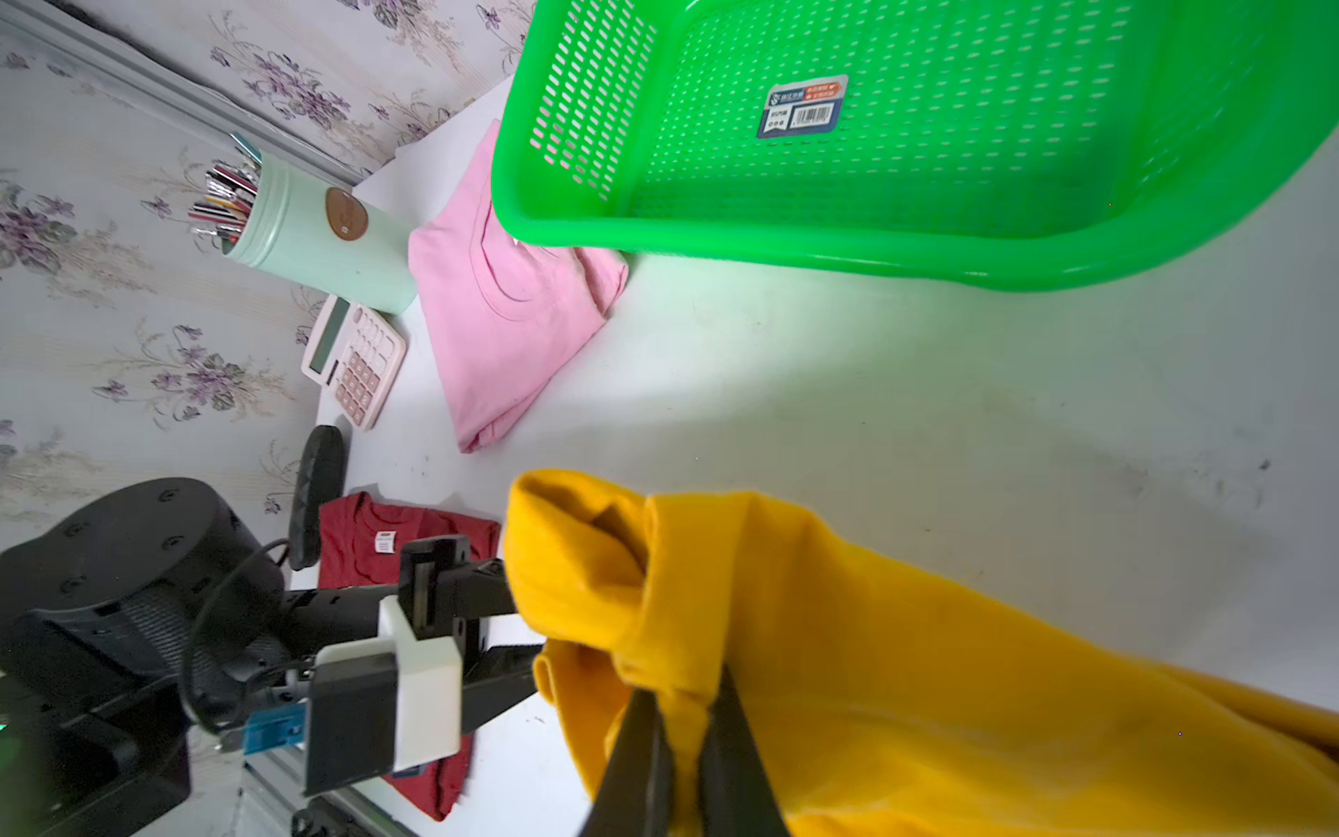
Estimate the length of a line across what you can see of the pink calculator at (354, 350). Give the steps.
True size ≈ 10.9 cm
Edges: (334, 395), (373, 310)
Size in pixels = √((373 - 334)² + (395 - 310)²) = 94 px
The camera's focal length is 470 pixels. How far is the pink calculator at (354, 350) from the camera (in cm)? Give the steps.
Depth = focal length · true size / size in pixels = 470 · 10.9 / 94 = 54.5 cm
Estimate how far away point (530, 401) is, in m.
0.393
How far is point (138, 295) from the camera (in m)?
0.555
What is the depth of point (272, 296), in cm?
65.7
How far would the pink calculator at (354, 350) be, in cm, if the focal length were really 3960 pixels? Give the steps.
Depth = focal length · true size / size in pixels = 3960 · 10.9 / 94 = 459.2 cm
